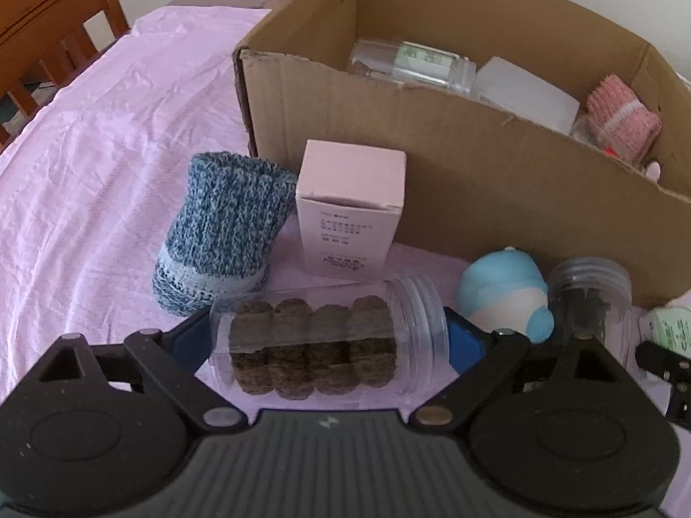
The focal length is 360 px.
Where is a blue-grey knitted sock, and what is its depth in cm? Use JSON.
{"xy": [215, 251], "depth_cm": 14.1}
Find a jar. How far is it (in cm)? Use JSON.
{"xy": [363, 344], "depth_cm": 11.3}
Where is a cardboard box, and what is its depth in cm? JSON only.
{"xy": [492, 179], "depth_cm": 13.1}
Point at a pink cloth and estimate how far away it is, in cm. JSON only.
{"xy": [51, 248], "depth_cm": 19.3}
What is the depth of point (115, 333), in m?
0.168
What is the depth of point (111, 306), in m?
0.176
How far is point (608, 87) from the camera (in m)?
0.232
